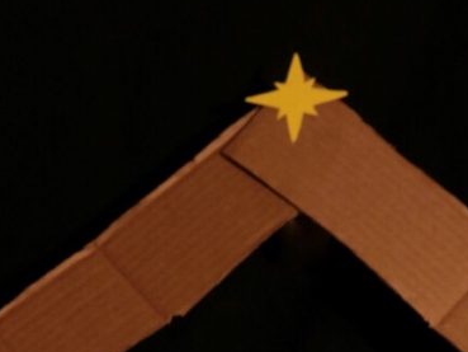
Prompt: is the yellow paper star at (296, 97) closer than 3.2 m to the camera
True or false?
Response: True.

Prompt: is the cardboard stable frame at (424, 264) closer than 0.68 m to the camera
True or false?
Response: False.

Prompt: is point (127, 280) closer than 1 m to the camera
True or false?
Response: False.

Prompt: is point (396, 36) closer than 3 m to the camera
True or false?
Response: True.

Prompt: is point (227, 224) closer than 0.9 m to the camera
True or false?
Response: False.

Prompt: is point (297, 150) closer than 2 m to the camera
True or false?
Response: True.

